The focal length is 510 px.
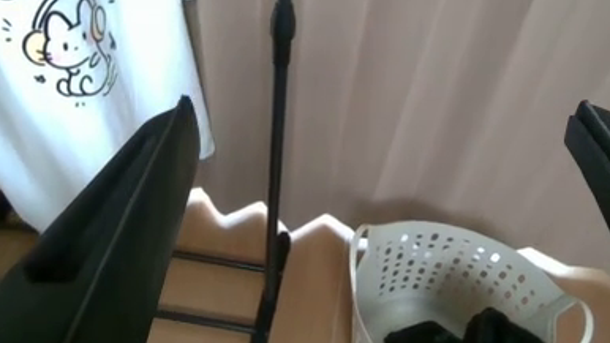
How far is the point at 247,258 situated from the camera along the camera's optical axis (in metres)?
1.353

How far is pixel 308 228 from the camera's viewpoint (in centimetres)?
141.0

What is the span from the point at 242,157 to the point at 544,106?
685mm

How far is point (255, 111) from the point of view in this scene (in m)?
1.112

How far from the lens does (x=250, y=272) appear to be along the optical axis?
1327 millimetres

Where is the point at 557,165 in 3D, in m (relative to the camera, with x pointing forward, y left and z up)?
(1.088, -0.561, 0.013)

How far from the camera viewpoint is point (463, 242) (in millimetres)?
1075

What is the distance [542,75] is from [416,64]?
237 millimetres

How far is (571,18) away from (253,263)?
36.18 inches

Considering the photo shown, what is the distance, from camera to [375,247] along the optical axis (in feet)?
3.435

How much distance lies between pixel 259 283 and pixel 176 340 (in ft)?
0.760

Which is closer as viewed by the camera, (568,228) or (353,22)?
(353,22)

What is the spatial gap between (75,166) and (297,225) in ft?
2.061

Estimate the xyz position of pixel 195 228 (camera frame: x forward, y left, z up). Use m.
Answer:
(1.400, 0.290, -0.151)

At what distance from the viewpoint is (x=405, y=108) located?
1028 millimetres

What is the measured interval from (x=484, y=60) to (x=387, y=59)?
0.583 feet

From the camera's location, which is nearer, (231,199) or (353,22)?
(353,22)

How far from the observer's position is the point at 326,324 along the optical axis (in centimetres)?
125.0

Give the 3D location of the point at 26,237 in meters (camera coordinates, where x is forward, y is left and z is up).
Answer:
(1.342, 0.697, -0.165)

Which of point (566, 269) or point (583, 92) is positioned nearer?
point (583, 92)

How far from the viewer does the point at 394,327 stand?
121.8 cm
